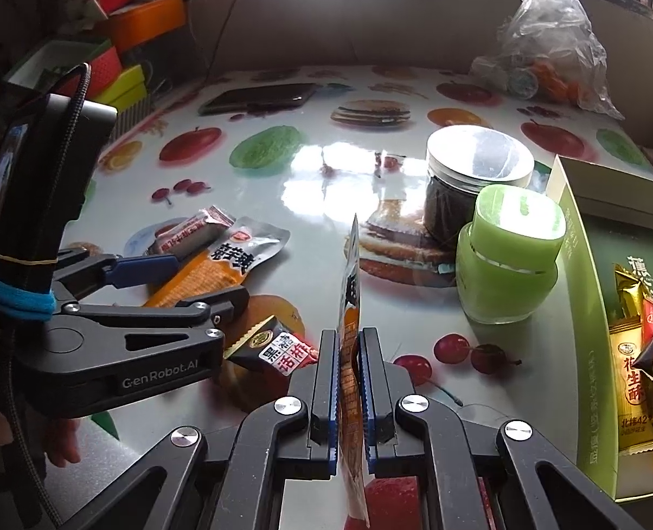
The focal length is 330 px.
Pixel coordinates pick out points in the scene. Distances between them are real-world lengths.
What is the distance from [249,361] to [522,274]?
0.139 m

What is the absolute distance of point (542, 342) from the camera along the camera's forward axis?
15.6 cm

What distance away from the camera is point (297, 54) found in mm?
554

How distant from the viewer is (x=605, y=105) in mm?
292

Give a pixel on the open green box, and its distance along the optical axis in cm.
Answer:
[584, 316], 14.3 cm

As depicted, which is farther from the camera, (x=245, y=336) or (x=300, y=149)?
(x=300, y=149)

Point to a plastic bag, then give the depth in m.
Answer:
(552, 45), 0.300 m

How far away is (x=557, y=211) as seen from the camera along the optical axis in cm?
13.5

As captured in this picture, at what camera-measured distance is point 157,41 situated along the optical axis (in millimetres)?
502

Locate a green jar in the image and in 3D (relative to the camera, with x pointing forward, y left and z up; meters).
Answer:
(508, 256), at (0.134, -0.081, 0.003)

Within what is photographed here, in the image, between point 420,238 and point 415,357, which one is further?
point 420,238

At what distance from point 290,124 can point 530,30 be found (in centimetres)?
35.7

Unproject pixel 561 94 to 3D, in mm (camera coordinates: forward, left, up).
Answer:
(353, -342, 249)

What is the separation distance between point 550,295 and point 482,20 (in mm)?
514

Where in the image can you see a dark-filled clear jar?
(470, 175)

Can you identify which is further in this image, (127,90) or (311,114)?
(127,90)

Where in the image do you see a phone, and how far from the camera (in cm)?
[258, 97], 42.8 cm

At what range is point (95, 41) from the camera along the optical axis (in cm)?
37.8

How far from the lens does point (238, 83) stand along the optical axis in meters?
0.522

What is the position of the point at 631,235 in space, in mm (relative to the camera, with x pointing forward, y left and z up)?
(188, -248, 21)

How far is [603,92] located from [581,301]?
0.380 meters

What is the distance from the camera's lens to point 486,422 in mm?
136
